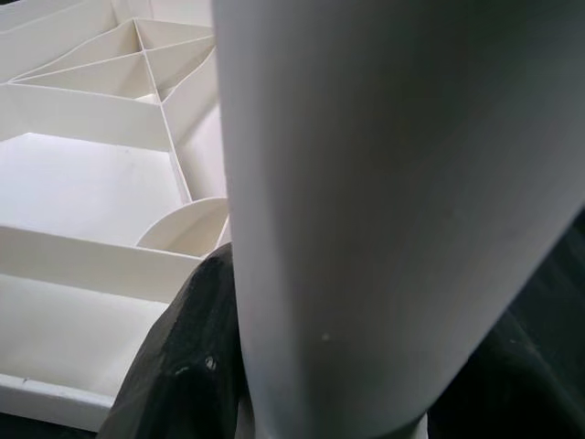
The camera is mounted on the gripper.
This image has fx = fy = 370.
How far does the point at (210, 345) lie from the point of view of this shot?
About 5.7 cm.

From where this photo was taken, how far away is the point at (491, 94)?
About 4.2 cm.

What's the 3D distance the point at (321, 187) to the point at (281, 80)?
About 1.4 cm.

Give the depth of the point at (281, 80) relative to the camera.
About 4.5 cm.

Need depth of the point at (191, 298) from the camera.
About 6.2 cm.

